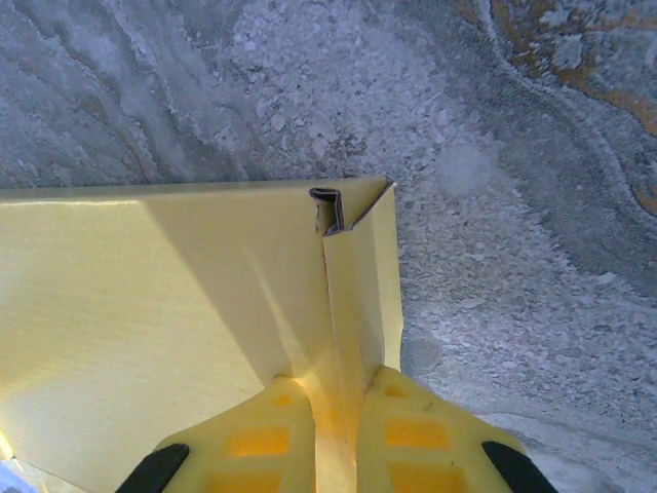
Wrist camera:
how far the surface at x=73, y=270 from the surface at x=363, y=92
Report lengths in mm. Format: JSON
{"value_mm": 100}

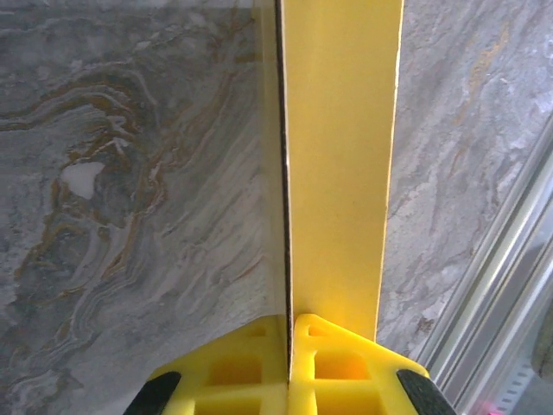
how far the surface at x=384, y=120 from the surface at x=244, y=394
Report lengths in mm. Format: JSON
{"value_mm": 62}

